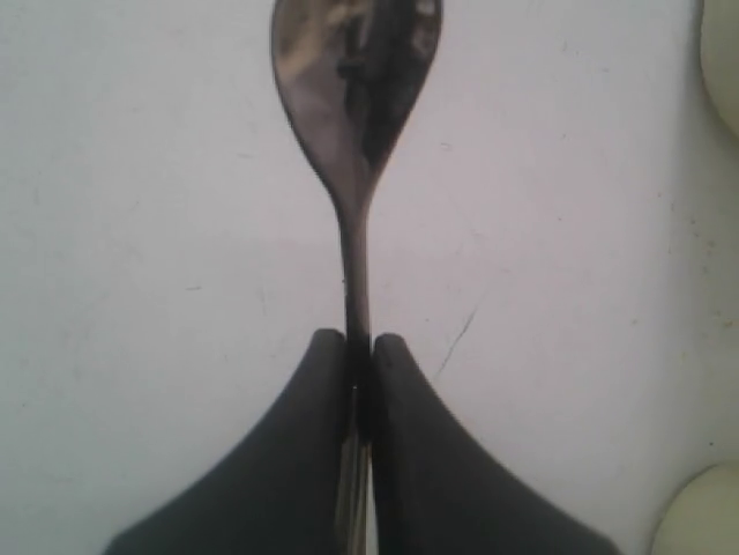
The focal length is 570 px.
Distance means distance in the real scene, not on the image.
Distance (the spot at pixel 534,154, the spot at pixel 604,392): 9.4 cm
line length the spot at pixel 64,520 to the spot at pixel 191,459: 3.7 cm
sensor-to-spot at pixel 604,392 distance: 21.8 cm
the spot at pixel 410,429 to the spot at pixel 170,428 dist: 11.1 cm
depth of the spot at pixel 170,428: 17.1 cm
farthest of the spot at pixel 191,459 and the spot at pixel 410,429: the spot at pixel 191,459
